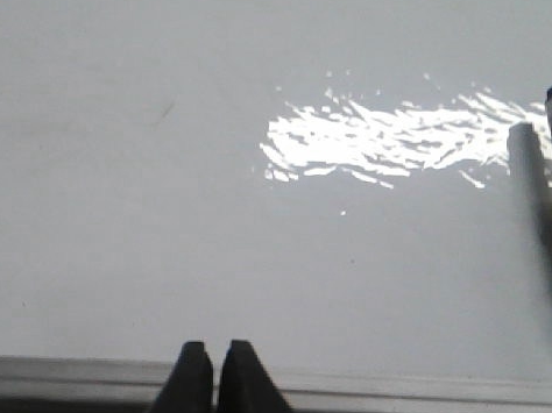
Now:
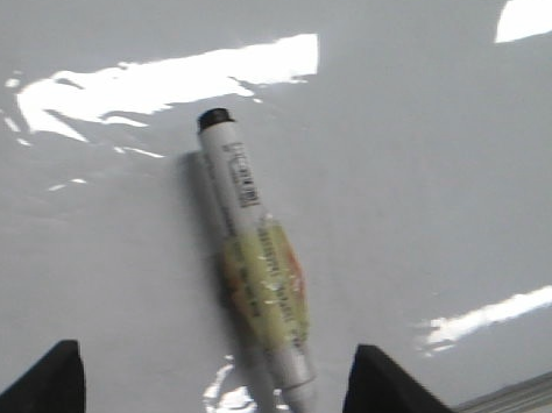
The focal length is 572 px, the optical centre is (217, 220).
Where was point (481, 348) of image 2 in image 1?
out of view
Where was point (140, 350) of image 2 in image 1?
[470, 260]
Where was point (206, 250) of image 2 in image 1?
[534, 199]
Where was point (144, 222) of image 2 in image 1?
[485, 168]
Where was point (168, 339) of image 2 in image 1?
[493, 257]
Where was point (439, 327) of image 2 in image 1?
out of view
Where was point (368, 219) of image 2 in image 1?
out of view
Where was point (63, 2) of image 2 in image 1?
[444, 7]
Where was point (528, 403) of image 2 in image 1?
out of view
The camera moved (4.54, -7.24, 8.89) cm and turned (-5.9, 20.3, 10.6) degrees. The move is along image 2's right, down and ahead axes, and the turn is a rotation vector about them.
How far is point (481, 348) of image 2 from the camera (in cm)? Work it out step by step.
Match in image 1: out of view, so can't triangulate
Depth by eye ≈ 25.0 cm
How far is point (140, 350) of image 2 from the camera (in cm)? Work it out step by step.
Match in image 1: (470, 260)
Lens distortion: small
With the camera's turn undone = (470, 260) rotated by (5.9, -20.3, -10.6) degrees = (251, 174)
Disparity in y = 174 − 350 = -176 px
Pixels from centre = 174 − 220 = -46 px
Depth = (focal length × move down − pixels from centre × move ahead) ÷ disparity = (572 × (-7.24) − (-46) × 8.89) ÷ (-176) = (-4141.28 − (-408.94)) ÷ (-176) = -3732.34 ÷ (-176) = 21.2 cm
